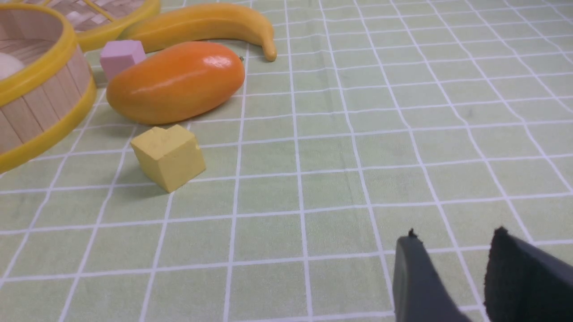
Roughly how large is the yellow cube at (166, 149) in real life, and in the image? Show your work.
Real span ≈ 4.9 cm
Endpoints: (154, 127), (185, 183)
Apparent span = √((185 − 154)² + (183 − 127)²) = 64 px
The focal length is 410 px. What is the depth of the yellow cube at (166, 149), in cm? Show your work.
Depth = focal length × real span ÷ apparent span = 410 × 4.9 ÷ 64 = 31.4 cm
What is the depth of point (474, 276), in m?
0.245
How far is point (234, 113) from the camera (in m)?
0.383
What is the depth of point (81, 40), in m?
0.480
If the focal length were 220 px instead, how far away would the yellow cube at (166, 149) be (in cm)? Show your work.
Depth = focal length × real span ÷ apparent span = 220 × 4.9 ÷ 64 = 16.8 cm
